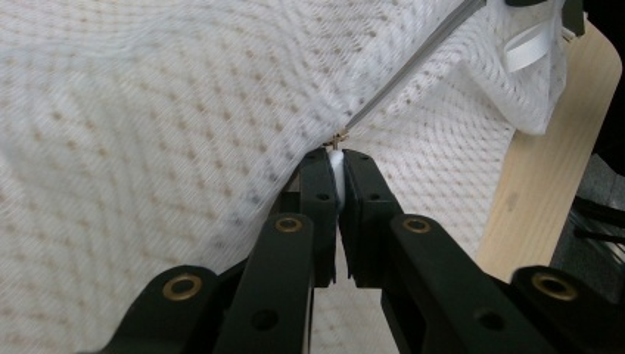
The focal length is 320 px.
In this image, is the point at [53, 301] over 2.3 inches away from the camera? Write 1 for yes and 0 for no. 1
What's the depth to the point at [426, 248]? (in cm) roughly 6.6 centimeters
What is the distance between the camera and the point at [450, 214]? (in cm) roughly 14.3 centimeters
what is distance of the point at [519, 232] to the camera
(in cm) roughly 16.0 centimeters
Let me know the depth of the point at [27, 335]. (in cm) roughly 9.1 centimeters
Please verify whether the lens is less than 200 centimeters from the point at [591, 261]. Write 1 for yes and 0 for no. 1
